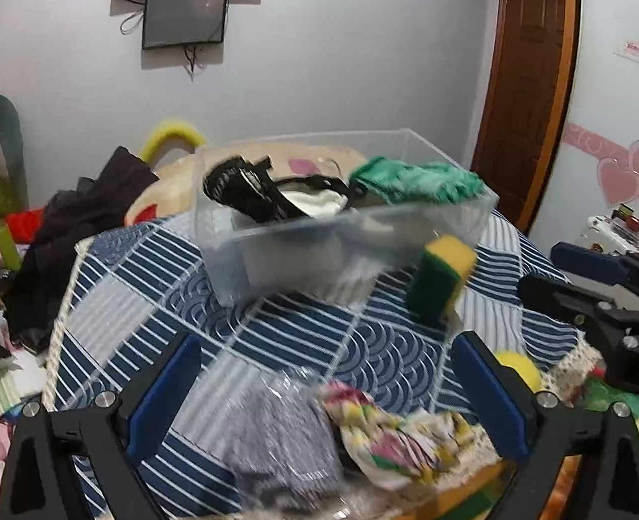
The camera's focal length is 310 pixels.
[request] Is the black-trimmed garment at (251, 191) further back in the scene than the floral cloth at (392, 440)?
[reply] yep
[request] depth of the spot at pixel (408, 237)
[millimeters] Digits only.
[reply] 243
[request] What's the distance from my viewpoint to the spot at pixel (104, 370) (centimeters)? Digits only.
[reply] 17.5
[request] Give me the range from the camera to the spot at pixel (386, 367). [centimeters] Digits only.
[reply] 20.1
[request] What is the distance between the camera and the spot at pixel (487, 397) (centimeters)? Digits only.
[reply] 7.7
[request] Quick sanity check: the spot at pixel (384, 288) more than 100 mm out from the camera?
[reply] yep
